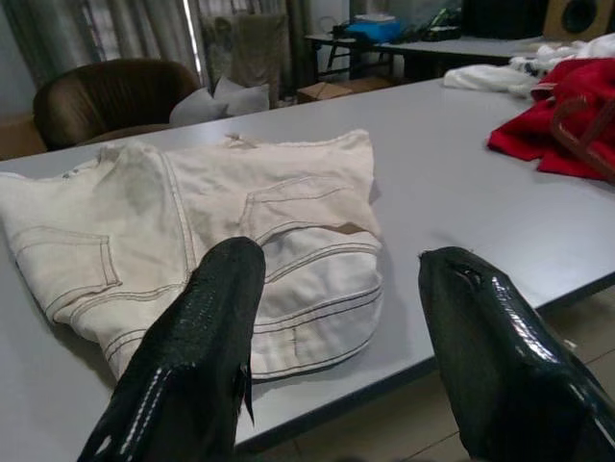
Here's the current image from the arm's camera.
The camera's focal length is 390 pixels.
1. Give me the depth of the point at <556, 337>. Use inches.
Approx. 2.5 in.
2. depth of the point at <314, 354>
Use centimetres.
Approx. 24.2 cm.
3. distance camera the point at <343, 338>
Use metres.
Approx. 0.244 m.
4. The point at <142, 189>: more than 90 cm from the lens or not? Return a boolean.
False
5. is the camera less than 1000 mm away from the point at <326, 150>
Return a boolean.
True
